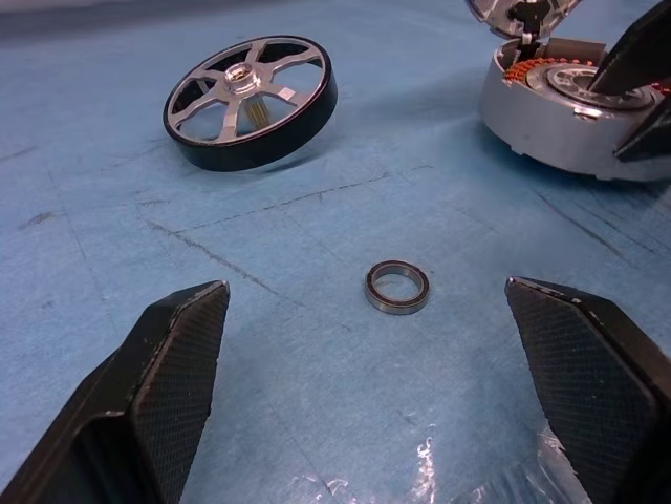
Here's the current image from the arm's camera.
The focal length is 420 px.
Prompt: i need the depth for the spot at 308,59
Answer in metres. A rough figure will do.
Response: It's about 0.20 m away.

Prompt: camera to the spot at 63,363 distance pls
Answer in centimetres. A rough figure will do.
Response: It's 11 cm away.

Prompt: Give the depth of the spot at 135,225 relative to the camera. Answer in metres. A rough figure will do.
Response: I'd estimate 0.16 m.

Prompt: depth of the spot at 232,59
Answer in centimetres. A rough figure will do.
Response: Its depth is about 22 cm.

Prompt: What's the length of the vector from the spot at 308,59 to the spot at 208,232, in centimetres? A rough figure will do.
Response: Looks like 10 cm.

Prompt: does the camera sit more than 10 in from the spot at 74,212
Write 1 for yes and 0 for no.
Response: 0

